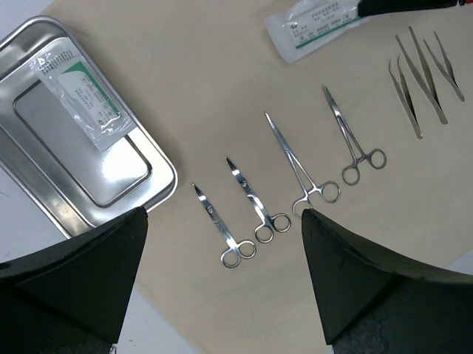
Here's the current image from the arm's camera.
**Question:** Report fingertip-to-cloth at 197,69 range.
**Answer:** Approximately 10.2 in.

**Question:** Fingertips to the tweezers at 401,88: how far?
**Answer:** Approximately 13.8 in.

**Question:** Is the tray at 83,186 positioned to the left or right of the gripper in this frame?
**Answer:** Left.

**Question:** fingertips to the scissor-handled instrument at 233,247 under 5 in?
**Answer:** No.

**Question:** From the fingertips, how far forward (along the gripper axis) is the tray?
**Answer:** Approximately 5.8 in.

